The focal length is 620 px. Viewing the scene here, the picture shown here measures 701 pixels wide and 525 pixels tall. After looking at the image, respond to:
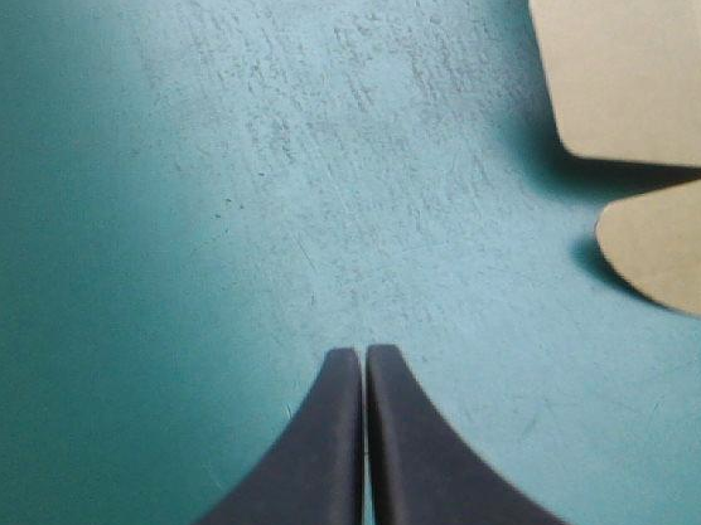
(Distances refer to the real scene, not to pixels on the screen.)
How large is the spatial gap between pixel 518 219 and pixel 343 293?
132 millimetres

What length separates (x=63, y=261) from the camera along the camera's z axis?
1.362 ft

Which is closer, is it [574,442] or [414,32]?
[574,442]

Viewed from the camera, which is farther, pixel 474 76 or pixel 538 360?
pixel 474 76

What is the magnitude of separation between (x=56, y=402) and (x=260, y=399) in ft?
0.398

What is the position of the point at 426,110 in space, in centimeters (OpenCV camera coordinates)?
(5.7, -11.4, 46.0)

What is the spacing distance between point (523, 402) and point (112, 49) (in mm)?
392

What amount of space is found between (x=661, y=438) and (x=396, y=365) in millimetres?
335

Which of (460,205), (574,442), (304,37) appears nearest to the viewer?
(574,442)

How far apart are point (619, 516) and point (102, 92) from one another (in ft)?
1.456

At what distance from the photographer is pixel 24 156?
44.3 centimetres

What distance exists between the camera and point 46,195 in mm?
432

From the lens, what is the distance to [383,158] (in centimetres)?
44.5

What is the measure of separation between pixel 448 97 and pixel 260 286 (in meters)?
0.201

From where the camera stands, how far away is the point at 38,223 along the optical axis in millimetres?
425

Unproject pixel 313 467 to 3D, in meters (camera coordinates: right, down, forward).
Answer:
(-0.005, 0.025, 0.079)

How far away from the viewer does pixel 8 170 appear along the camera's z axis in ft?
1.440

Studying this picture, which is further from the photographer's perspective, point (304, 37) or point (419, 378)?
point (304, 37)

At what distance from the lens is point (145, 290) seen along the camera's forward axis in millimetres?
408

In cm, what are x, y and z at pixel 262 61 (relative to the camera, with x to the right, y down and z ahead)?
(-6.8, -15.6, 47.5)

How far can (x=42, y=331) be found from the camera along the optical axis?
399 millimetres

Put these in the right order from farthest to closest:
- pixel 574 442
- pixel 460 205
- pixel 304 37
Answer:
pixel 304 37
pixel 460 205
pixel 574 442

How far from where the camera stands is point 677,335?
40.0 cm
